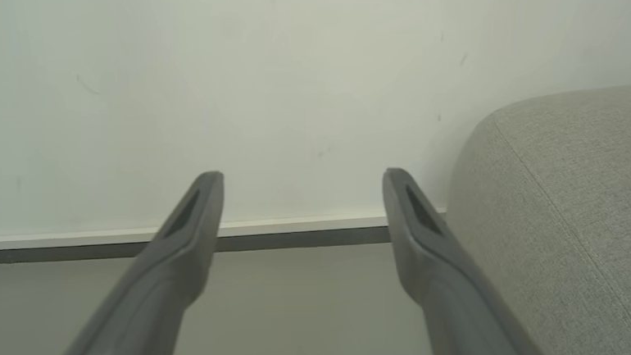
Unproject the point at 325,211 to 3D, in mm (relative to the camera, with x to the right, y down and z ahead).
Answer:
(22, 60, 715)

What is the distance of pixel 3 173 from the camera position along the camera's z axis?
697mm

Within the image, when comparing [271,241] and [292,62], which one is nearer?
[292,62]

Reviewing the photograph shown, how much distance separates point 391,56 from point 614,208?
342 millimetres

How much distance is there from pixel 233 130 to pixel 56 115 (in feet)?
0.933

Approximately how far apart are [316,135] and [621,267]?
43.5 cm

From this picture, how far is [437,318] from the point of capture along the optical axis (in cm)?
7.5

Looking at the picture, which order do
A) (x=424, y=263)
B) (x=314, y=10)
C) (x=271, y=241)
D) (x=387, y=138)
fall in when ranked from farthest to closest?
1. (x=271, y=241)
2. (x=387, y=138)
3. (x=314, y=10)
4. (x=424, y=263)

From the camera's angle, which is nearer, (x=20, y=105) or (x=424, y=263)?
(x=424, y=263)

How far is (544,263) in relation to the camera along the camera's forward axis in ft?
1.057

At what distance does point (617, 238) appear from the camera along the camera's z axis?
0.943 ft

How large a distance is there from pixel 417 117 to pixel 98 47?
484 mm

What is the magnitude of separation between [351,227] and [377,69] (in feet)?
0.951

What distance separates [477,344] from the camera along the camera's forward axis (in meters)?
0.065

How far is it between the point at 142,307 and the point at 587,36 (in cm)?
65.0

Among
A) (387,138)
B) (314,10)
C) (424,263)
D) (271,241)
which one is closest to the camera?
(424,263)

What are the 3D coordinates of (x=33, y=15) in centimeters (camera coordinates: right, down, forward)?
(-39.9, -22.9, 54.7)

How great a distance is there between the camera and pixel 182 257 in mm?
87

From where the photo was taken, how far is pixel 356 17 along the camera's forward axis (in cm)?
53.3

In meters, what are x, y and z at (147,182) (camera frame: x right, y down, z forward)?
(-0.286, 0.009, 0.697)

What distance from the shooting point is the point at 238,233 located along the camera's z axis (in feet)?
2.428

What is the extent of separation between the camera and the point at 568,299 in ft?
0.958

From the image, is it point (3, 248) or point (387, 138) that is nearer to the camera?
point (387, 138)
